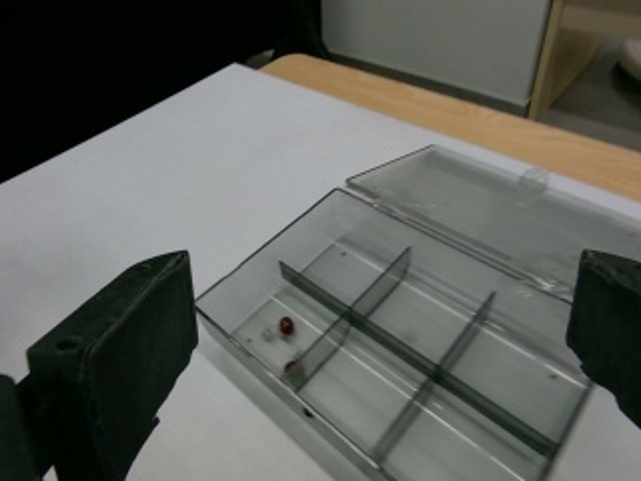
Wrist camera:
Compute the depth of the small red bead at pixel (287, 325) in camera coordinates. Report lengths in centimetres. 26.7 centimetres.
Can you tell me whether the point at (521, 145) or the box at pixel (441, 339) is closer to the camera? The box at pixel (441, 339).
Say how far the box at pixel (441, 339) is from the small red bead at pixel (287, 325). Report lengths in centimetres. 9.2 centimetres.
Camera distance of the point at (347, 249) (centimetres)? 31.1 centimetres.
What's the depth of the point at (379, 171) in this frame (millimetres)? 324 millimetres.
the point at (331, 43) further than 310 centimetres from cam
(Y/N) N.
